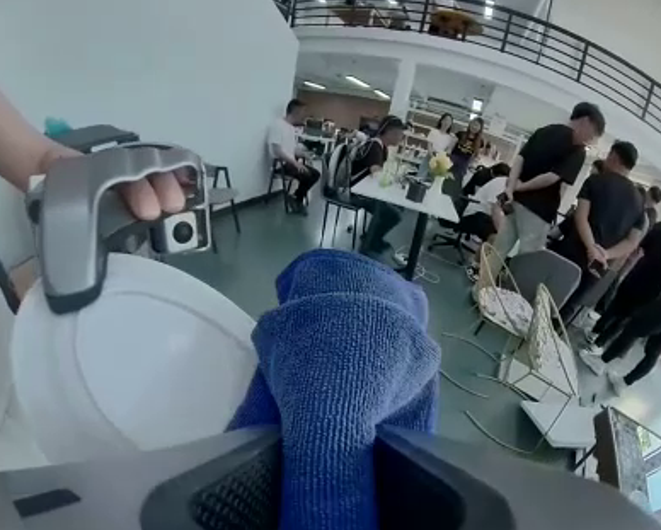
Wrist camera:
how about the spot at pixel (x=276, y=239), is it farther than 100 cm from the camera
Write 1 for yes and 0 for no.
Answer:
1
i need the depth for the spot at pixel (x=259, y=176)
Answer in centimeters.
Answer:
311.1 cm.
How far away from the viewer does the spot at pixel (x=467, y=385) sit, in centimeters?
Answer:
131.7 cm.
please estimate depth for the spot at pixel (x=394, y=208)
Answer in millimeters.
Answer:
2214 mm.
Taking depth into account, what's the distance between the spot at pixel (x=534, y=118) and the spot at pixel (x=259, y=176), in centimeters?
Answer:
453.5 cm.
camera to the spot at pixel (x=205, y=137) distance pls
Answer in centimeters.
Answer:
222.2 cm.
